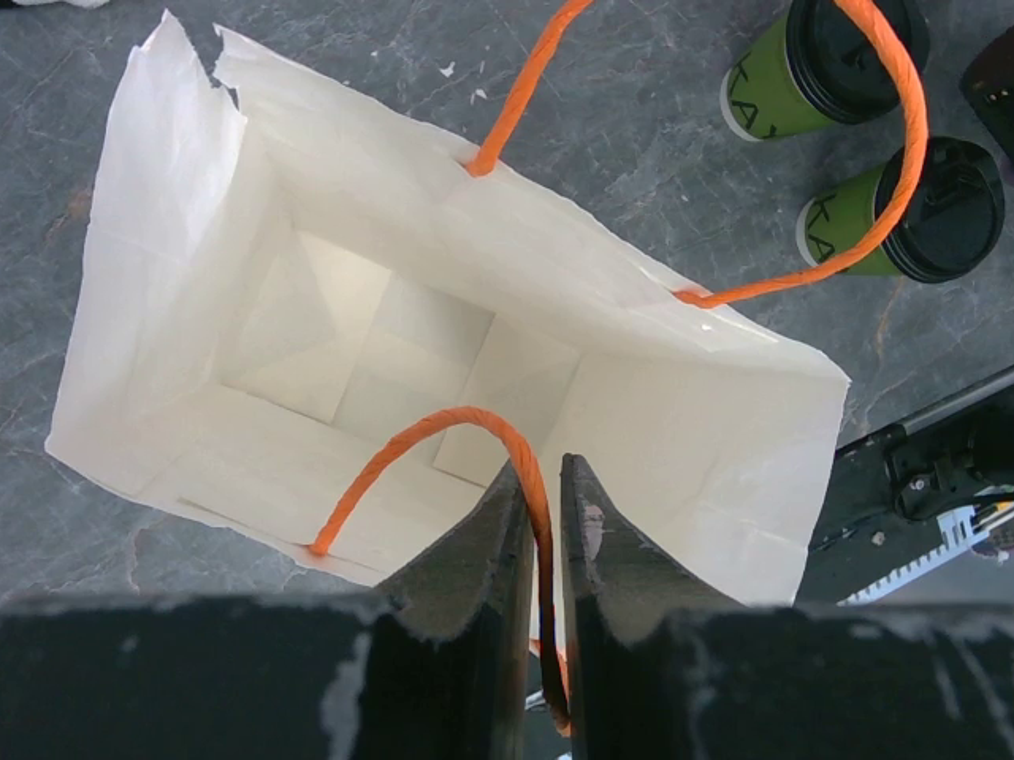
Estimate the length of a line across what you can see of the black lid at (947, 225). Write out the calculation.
Real size ≈ 8.6 cm
Edges: (922, 281), (982, 150)
Size in the image = √((982 − 922)² + (281 − 150)²) = 144 px
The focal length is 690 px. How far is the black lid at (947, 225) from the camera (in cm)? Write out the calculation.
Distance = focal length × real size / size in the image = 690 × 8.6 / 144 = 41.2 cm
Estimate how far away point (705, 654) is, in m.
0.032
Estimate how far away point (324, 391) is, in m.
0.433
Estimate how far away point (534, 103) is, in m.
0.459
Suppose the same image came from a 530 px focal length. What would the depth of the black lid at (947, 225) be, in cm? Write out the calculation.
Distance = focal length × real size / size in the image = 530 × 8.6 / 144 = 31.7 cm
